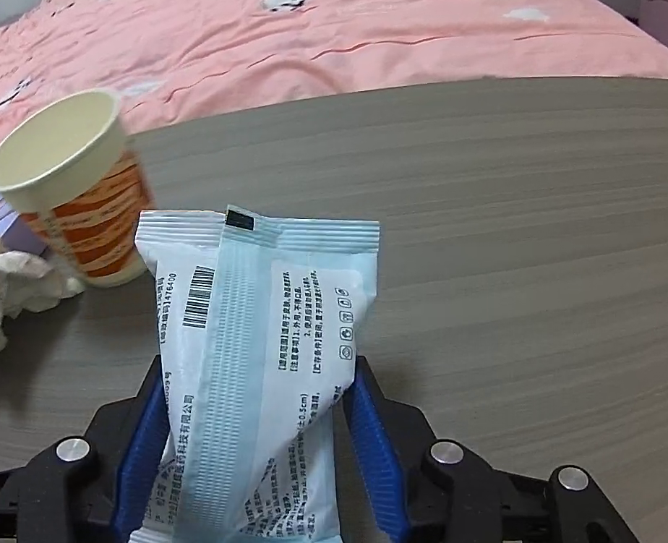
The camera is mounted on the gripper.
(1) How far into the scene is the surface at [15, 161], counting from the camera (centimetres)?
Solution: 16.7 centimetres, roughly.
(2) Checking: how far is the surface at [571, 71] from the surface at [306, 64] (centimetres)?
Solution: roughly 32.7 centimetres
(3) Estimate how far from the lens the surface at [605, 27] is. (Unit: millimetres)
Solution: 531 millimetres.
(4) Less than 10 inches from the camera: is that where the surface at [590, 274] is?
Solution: Yes
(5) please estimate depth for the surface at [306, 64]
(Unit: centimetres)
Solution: It's roughly 47.3 centimetres from the lens.
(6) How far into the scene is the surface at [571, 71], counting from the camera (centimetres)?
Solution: The surface at [571, 71] sits about 44.8 centimetres away.
